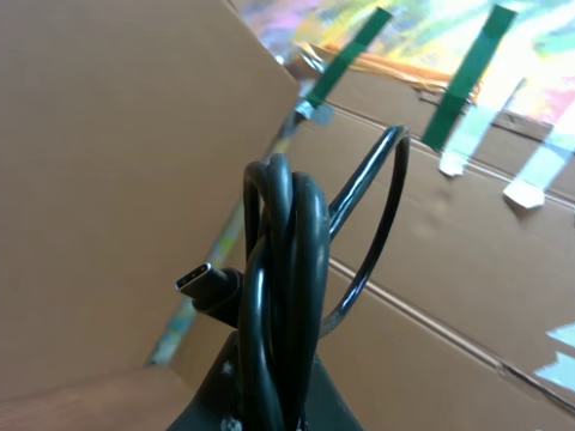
Range to the spot at 441,193?
775 mm

Range to the spot at 108,139?
553 mm

Range to the spot at 563,226?
681 mm

Range to the spot at 322,401?
62 mm

Range to the spot at 121,170?
597 mm

Range to the spot at 250,53?
693 mm

What's the 3D distance the spot at 441,193 to the spot at 250,53?
451 mm

What depth would a depth sensor at the camera report for the spot at 486,346?
695 mm

